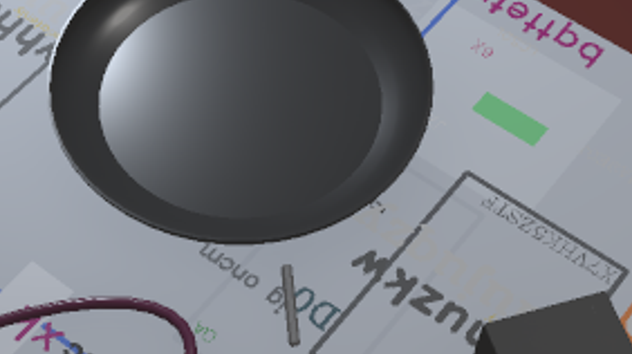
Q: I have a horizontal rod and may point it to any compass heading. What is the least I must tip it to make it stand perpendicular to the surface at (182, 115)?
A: Approx. 90 degrees.
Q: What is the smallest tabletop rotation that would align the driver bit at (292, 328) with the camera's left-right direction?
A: Approx. 84 degrees.
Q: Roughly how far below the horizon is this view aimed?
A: Approx. 56 degrees.
